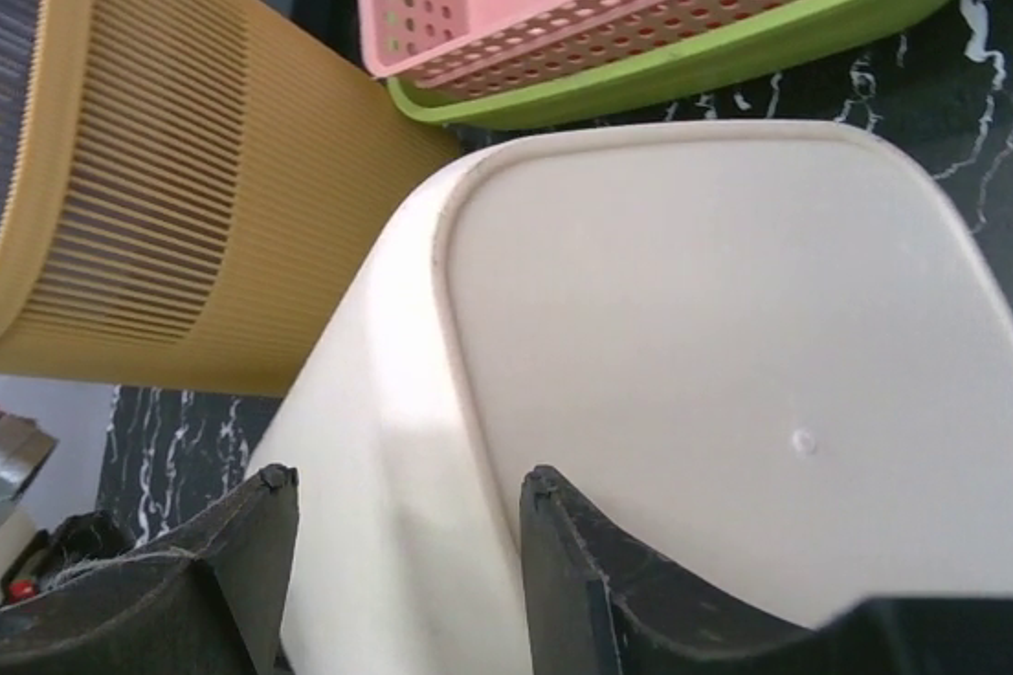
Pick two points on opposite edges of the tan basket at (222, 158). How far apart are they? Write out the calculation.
Physical size ≈ 21.2 cm
Opposite edges: (132, 382), (266, 7)
Size in pixels = √((266 - 132)² + (382 - 7)²) = 398 px
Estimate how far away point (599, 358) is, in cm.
17.0
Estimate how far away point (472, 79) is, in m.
0.452
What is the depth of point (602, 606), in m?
0.080
